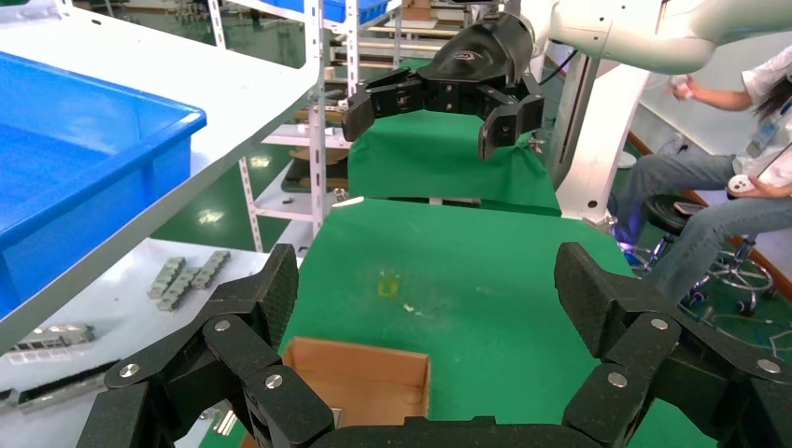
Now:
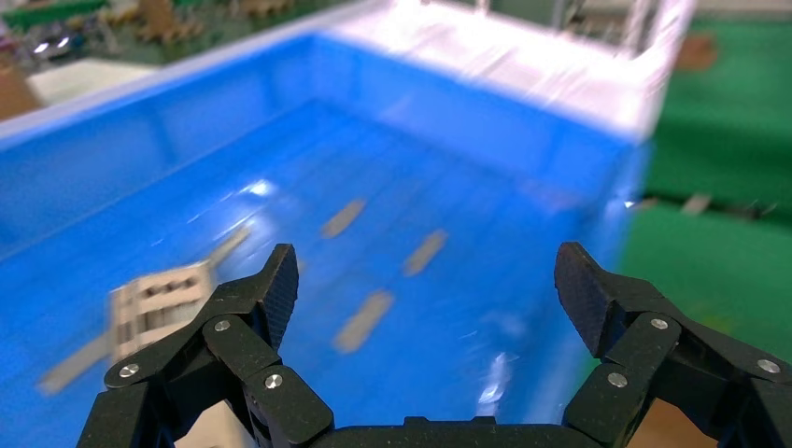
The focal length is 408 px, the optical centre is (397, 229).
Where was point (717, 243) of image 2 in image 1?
[407, 230]
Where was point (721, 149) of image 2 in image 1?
[438, 165]
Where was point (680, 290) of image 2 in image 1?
[371, 271]
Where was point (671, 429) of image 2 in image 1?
[342, 384]
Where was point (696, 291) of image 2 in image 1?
[383, 270]
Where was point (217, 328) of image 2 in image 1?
on the gripper
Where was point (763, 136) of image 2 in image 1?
[460, 152]
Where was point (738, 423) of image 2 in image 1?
on the gripper
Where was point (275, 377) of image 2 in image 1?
on the gripper
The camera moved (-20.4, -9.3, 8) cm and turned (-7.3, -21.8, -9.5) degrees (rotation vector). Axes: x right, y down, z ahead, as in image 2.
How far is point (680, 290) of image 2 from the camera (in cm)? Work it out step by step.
Same point in image 1: (371, 271)
Lens distortion: small
Without the rotation = (371, 271) rotated by (7.3, 21.8, 9.5) degrees = (527, 228)
Disparity in x = 527 - 680 = -153 px
Pixels from centre = 527 - 397 = 130 px
Depth = (focal length * move right - pixels from centre * move ahead) / disparity = (408 * (-20.4) - 130 * 8) / (-153) = (-8323.2 - 1040) / (-153) = -9363.2 / (-153) = 61.2 cm
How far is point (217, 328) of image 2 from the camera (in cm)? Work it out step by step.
Same point in image 1: it moves with the camera, so can't triangulate
Depth by eye: about 10.7 cm
